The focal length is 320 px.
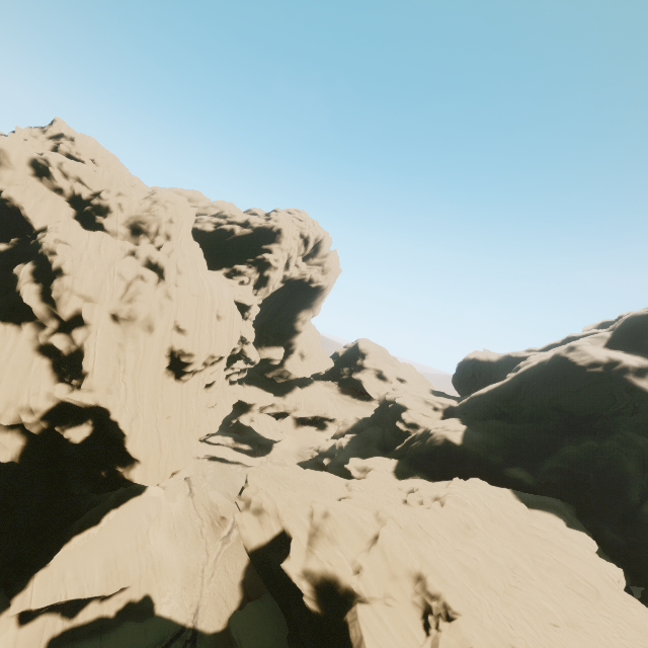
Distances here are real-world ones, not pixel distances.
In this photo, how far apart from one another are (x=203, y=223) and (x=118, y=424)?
38.9 metres

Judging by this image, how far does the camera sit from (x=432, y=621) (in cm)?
2014

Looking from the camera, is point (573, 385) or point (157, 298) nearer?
point (157, 298)

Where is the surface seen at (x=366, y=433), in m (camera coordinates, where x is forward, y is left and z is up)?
(64.12, -8.32, -21.74)

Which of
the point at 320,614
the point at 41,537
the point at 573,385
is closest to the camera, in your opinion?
the point at 320,614

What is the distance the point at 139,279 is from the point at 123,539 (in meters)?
30.2

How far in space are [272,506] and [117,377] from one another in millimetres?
18603

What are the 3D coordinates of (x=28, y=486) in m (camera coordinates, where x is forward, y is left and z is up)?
(26.28, 23.94, -13.18)

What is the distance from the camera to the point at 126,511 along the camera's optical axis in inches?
1628

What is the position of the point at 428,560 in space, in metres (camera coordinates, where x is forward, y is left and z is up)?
(23.23, -7.51, -16.95)

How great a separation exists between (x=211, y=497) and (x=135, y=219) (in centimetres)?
4230

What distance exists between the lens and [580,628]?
21344 millimetres

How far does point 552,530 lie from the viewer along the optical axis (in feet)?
96.8

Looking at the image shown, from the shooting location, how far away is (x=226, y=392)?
51.2 meters

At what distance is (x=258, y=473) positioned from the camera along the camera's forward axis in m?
34.8

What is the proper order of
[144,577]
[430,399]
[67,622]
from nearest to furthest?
[67,622]
[144,577]
[430,399]

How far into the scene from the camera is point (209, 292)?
40938 millimetres

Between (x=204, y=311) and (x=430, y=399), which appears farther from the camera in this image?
(x=430, y=399)

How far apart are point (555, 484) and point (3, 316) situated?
59.3 meters

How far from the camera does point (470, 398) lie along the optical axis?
5522cm

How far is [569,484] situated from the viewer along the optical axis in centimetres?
3644

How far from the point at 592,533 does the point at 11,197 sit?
72069mm

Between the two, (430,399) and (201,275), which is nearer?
(201,275)
